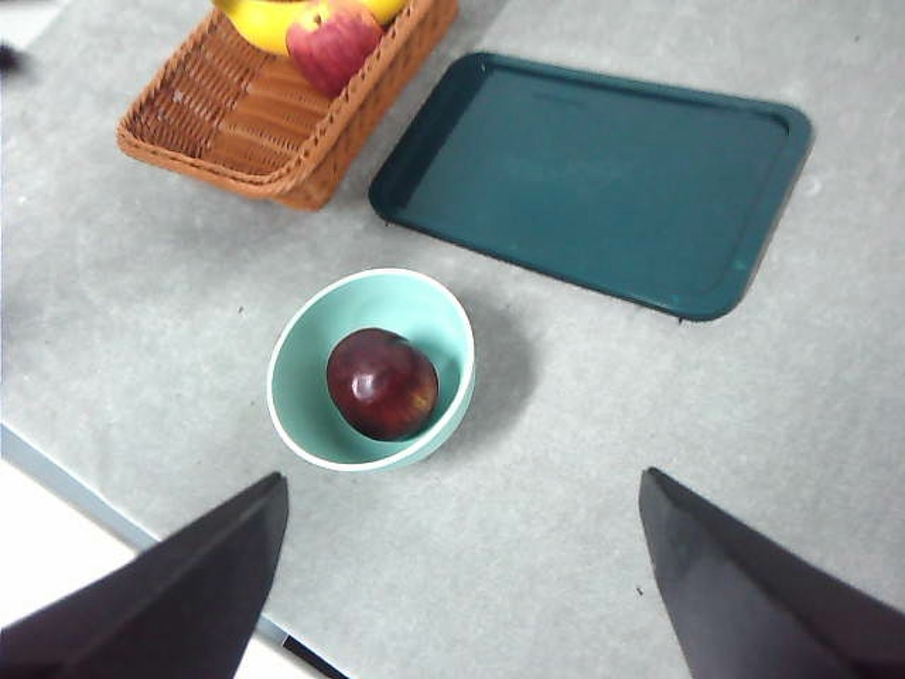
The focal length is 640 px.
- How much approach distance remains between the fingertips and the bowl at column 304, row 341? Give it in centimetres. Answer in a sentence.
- That'd be 25.7 cm.
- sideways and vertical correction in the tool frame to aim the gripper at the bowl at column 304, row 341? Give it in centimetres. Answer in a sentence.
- The alignment correction needed for the bowl at column 304, row 341 in the gripper's own frame is 9.7 cm to the left and 7.1 cm down.
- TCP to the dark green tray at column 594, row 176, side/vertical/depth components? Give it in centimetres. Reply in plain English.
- 8.7 cm to the right, 1.9 cm up and 33.2 cm forward from the fingertips.
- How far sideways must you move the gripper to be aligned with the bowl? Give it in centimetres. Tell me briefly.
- About 9.7 cm to the left.
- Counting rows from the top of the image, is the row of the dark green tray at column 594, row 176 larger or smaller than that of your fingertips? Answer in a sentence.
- The row number is smaller for the dark green tray at column 594, row 176.
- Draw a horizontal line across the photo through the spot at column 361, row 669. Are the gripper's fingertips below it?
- No.
